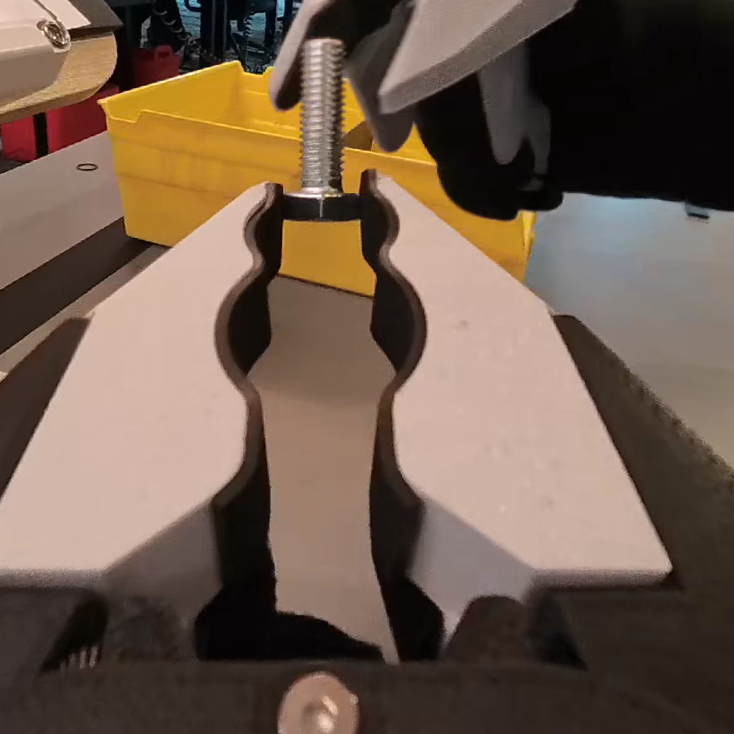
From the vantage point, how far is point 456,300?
0.321 feet

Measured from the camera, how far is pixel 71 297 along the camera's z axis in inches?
15.94

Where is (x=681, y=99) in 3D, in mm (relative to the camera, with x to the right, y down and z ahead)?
(114, -100, 239)

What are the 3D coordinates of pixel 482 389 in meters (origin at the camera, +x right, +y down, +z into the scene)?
(0.014, 0.002, 0.085)

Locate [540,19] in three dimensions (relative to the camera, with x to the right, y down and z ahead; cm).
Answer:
(4.0, -8.1, 14.6)

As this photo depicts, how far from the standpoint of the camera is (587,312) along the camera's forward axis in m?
0.47

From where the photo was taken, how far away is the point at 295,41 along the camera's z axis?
14.3 cm

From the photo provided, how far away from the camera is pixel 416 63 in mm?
130

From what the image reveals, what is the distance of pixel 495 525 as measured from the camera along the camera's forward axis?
0.234 feet

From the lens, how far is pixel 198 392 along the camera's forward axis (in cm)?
8.3

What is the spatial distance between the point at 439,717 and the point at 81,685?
0.088ft

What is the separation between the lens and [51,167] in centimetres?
58.7

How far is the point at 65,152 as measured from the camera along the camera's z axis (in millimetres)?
624
